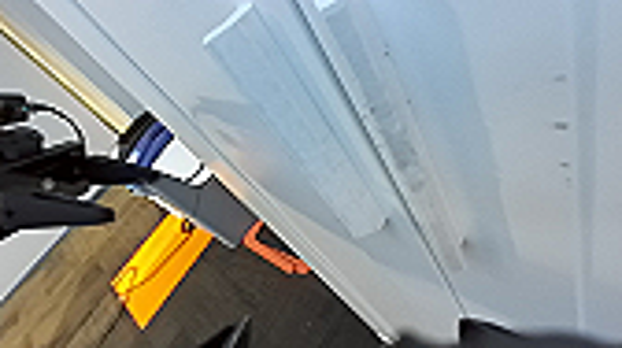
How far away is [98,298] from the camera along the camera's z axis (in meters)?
2.087

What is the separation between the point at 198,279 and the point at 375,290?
4.571ft

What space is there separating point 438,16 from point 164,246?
2245 millimetres

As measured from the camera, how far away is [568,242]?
0.170 meters

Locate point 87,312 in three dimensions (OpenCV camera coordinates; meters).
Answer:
(-1.373, 0.868, 2.041)

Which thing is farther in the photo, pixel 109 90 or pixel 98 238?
pixel 98 238

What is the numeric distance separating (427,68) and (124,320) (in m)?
2.150

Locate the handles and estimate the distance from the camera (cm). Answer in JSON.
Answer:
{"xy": [305, 131], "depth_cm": 20.8}

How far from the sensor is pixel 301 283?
1.368 m

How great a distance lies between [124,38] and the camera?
31.9cm

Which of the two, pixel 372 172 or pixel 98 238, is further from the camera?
pixel 98 238

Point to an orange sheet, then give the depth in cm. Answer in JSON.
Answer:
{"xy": [157, 268], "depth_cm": 197.1}

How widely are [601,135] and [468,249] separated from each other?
0.486 feet

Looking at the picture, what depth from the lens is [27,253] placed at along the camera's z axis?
69.22 inches

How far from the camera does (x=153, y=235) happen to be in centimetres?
224.6

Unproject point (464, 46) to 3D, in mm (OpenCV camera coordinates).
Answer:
(61, -49, 121)

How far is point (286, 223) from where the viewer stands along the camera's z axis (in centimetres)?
56.2

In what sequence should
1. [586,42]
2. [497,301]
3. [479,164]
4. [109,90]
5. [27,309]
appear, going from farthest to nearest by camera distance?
[27,309], [109,90], [497,301], [479,164], [586,42]

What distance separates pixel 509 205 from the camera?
0.579 feet
